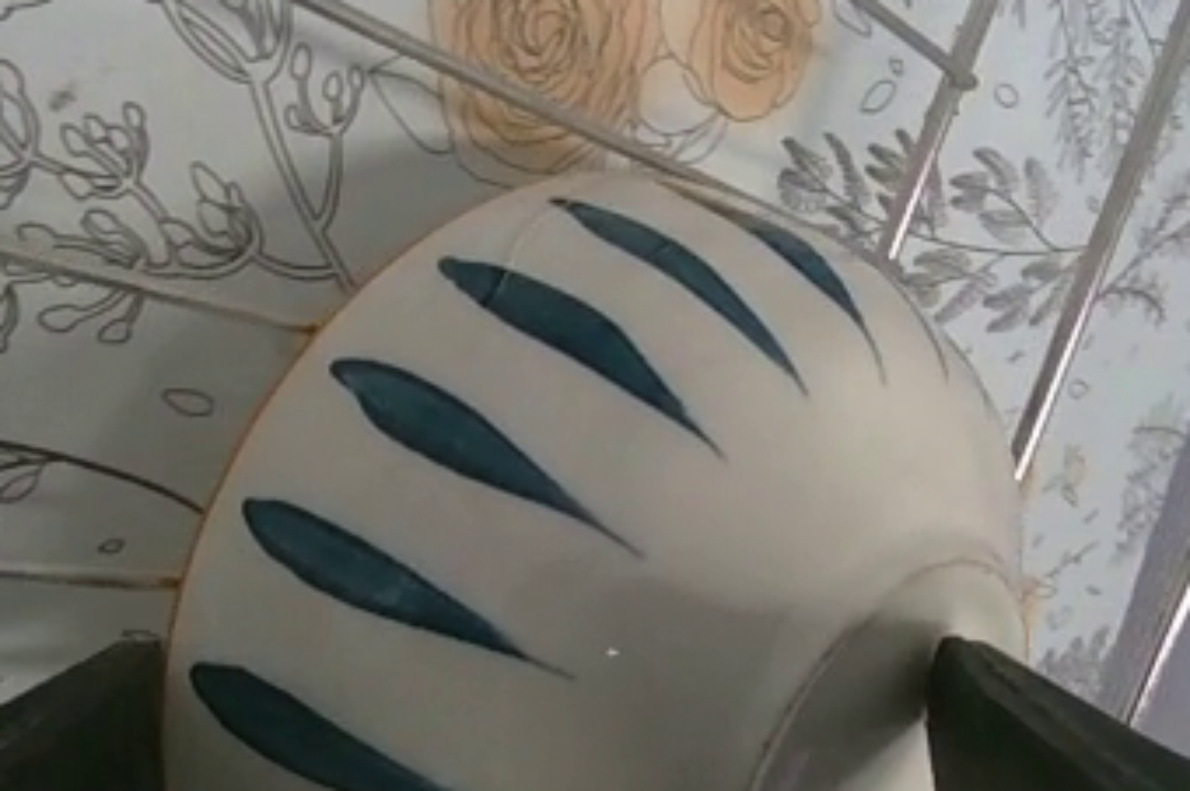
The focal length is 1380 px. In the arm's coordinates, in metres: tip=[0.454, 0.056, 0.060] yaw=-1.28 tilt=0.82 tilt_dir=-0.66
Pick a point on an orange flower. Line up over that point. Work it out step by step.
Orange flower: at (747, 8)
Where the gripper would land: (544, 671)
Offset right in the picture ≈ 0.079 m
Offset up in the picture ≈ 0.060 m
Picture right, in the arm's axes = (cos(yaw), sin(yaw)) = (cos(-1.28), sin(-1.28)) = (0.287, -0.958)
Picture up, in the arm's axes = (-sin(yaw), cos(yaw)) = (0.958, 0.287)
Move = offset right × picture right + offset up × picture up = 0.079 × (0.287, -0.958) + 0.060 × (0.958, 0.287) = (0.080, -0.058) m
New position = tip + move = (0.454, 0.056) + (0.080, -0.058) = (0.534, -0.002) m
Length of the move = √(0.080² + (-0.058)²) = 0.099 m
Lined up already (within 0.02 m)? 0.099 ≥ 0.02, so no
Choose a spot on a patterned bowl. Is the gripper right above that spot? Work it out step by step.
Patterned bowl: at (593, 551)
Where the gripper would land: (544, 671)
Offset right in the picture ≈ -0.011 m, ignoring height (the point only appears right of the landing spot because of the viewpoint)
Offset up in the picture ≈ 0.025 m
Picture right, in the arm's axes = (cos(yaw), sin(yaw)) = (cos(-1.28), sin(-1.28)) = (0.287, -0.958)
Picture up, in the arm's axes = (-sin(yaw), cos(yaw)) = (0.958, 0.287)
Move = offset right × picture right + offset up × picture up = -0.011 × (0.287, -0.958) + 0.025 × (0.958, 0.287) = (0.021, 0.018) m
New position = tip + move = (0.454, 0.056) + (0.021, 0.018) = (0.475, 0.074) m
Length of the move = √(0.021² + 0.018²) = 0.028 m
Lined up (within 0.02 m)? 0.028 ≥ 0.02, so no
